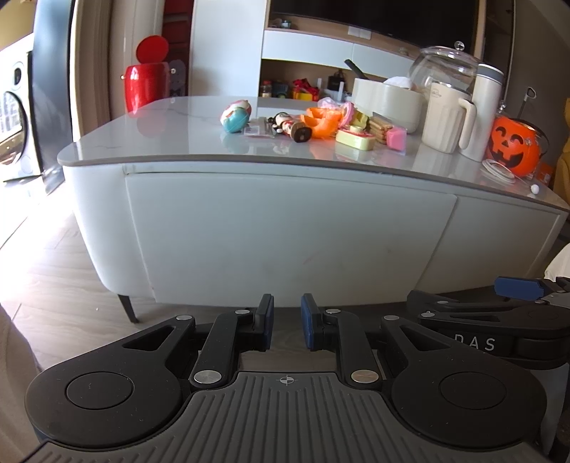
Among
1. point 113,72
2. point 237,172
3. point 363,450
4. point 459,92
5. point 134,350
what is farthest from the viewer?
point 113,72

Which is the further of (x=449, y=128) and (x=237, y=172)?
(x=449, y=128)

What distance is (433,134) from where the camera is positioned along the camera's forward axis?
1.640 feet

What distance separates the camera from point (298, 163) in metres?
0.316

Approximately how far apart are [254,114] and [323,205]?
0.313 metres

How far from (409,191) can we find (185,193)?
31.0cm

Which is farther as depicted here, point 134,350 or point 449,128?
point 449,128

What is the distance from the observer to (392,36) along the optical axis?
1524mm

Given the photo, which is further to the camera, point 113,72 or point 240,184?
point 113,72

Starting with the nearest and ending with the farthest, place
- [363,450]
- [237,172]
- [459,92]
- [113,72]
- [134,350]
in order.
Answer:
1. [363,450]
2. [134,350]
3. [237,172]
4. [459,92]
5. [113,72]

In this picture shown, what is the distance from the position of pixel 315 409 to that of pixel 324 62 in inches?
75.62

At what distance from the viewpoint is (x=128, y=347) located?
0.065 meters

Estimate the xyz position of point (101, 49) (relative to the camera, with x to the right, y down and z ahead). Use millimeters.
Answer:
(-1152, -1128, 1009)

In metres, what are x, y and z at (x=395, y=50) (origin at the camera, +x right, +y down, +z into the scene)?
(0.881, -1.492, 1.653)

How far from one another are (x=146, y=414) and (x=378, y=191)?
35.4 cm

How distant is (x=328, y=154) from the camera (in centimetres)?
33.9

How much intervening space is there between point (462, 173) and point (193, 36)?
1802mm

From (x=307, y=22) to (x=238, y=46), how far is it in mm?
594

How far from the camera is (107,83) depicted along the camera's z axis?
1.222 m

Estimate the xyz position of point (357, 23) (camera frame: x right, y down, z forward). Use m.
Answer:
(0.520, -1.574, 1.469)

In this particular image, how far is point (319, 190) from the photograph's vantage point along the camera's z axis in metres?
0.335

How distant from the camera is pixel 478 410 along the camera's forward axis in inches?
1.48

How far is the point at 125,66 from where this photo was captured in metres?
1.176
